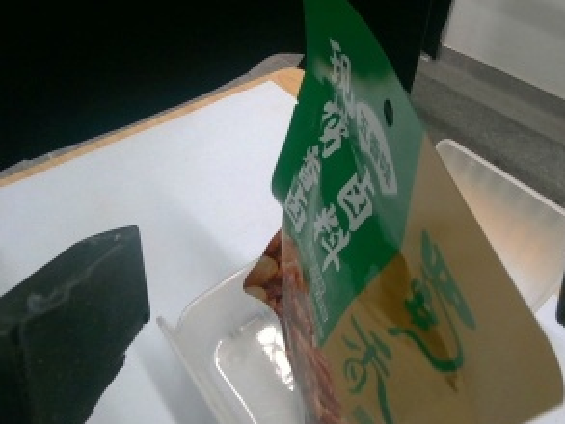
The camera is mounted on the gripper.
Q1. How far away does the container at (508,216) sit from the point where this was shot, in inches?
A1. 11 in

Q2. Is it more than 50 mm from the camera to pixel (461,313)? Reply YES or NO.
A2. YES

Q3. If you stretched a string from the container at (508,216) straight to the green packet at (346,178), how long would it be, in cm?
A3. 19 cm

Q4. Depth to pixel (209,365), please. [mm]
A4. 294 mm

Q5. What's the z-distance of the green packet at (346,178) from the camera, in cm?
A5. 16 cm

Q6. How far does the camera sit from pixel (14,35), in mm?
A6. 1032 mm

